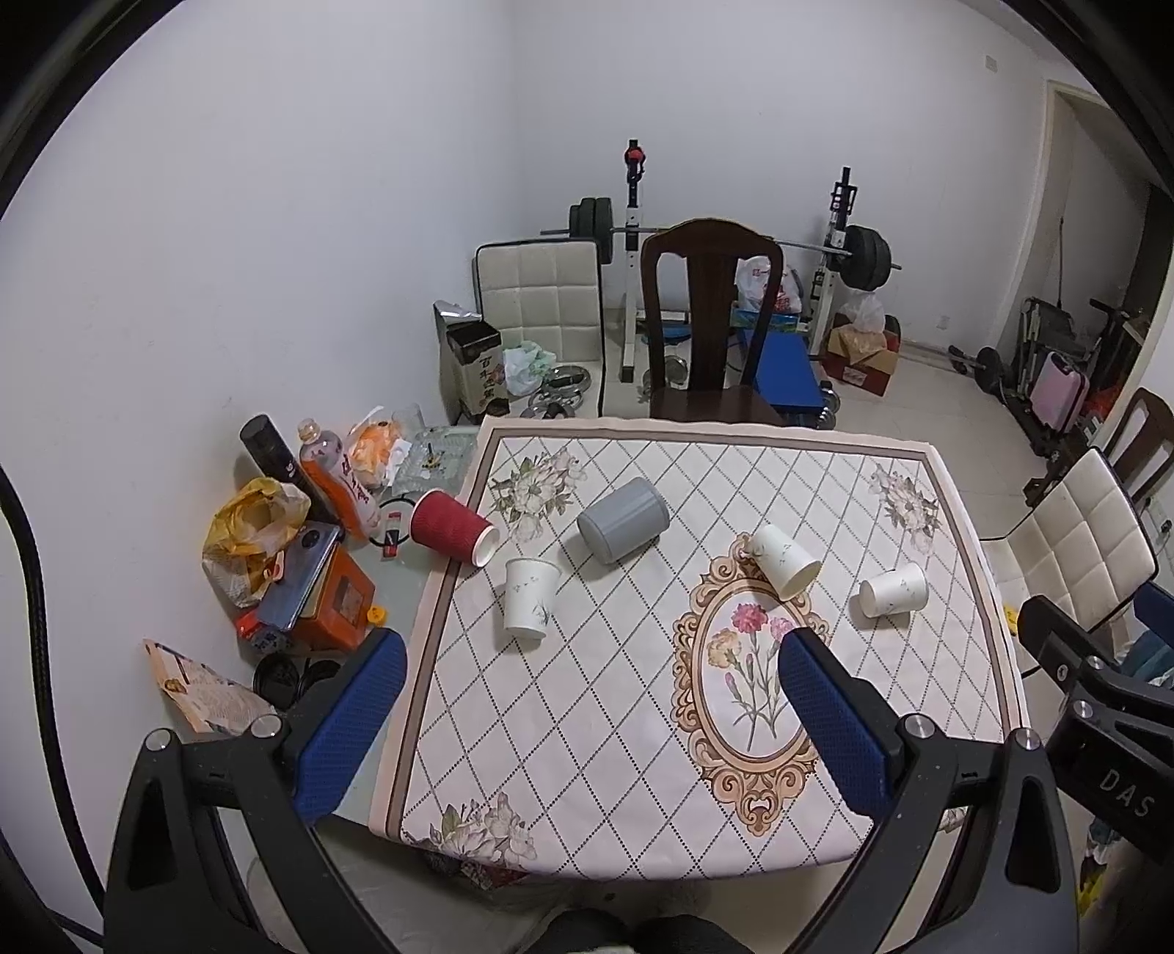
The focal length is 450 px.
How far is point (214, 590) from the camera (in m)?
0.45
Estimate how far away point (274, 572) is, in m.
0.48
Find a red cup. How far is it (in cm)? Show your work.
Position in the image: (442, 525)
Edges: (414, 509), (496, 550)
Size in pixels = √((496 - 414)² + (550 - 509)²) = 92 px
Physical size ≈ 12.8 cm
Distance = focal length × physical size / size in pixels = 450 × 12.8 / 92 = 62.6 cm
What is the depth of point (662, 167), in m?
1.71
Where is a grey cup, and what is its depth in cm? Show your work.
Position in the image: (621, 521)
Edges: (608, 494), (640, 545)
Size in pixels = √((640 - 608)² + (545 - 494)²) = 60 px
Physical size ≈ 7.9 cm
Distance = focal length × physical size / size in pixels = 450 × 7.9 / 60 = 59.2 cm
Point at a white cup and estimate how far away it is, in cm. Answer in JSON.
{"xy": [780, 558], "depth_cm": 53.7}
